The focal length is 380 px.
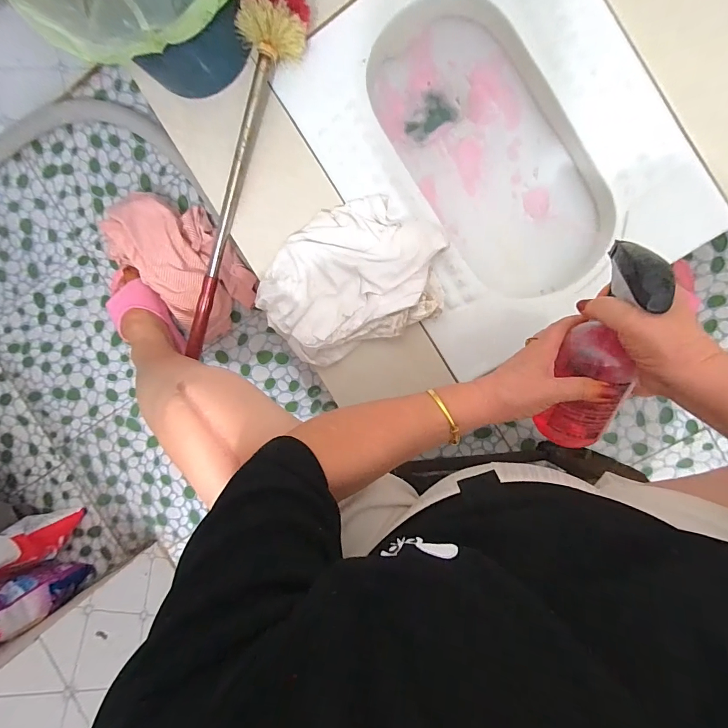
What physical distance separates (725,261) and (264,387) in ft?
2.769

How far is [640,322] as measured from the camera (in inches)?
12.17

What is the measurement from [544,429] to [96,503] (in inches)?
35.52

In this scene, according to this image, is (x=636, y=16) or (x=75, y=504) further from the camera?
(x=75, y=504)

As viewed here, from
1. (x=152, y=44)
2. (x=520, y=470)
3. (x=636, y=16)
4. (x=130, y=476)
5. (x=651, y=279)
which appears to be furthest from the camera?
(x=130, y=476)

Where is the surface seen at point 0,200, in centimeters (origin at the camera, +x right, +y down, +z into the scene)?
(-74.3, -33.4, 77.4)

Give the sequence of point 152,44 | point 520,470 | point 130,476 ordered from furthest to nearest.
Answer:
point 130,476, point 152,44, point 520,470

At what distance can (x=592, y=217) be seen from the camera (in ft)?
1.926

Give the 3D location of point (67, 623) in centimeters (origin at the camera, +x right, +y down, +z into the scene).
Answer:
(-46.2, 40.4, 59.1)

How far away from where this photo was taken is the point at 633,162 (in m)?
0.537

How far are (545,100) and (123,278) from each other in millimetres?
792

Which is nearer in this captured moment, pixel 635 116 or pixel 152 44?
pixel 152 44

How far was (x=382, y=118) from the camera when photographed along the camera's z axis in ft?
2.348

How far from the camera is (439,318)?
58.6 centimetres

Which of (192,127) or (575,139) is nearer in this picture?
(575,139)

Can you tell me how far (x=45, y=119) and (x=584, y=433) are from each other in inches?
42.21

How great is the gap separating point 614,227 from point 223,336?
2.265 feet

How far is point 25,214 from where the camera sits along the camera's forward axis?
0.774 metres

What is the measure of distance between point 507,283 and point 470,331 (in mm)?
148

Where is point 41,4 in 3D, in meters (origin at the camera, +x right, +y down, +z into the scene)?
(-0.369, -0.411, 0.434)

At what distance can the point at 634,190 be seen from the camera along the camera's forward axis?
54.1 centimetres

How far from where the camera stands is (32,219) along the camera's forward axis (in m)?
0.776

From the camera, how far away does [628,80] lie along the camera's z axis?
0.526 meters
